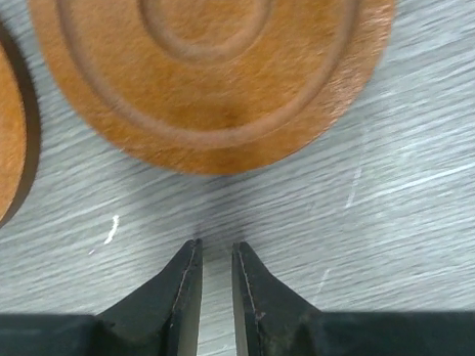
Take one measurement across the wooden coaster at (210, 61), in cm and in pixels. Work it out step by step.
Real span ≈ 10.1 cm
Edge pixels: (48, 62), (375, 62)
Apparent span = 375 - 48 = 327 px
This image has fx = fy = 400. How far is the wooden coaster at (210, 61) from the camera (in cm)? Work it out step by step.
Distance = focal length · real span / apparent span = 400 · 10.1 / 327 = 12.4 cm
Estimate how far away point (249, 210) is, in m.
0.145
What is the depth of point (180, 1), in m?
0.122
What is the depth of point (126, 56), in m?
0.127
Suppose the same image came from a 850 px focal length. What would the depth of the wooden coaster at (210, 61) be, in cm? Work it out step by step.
Distance = focal length · real span / apparent span = 850 · 10.1 / 327 = 26.3 cm
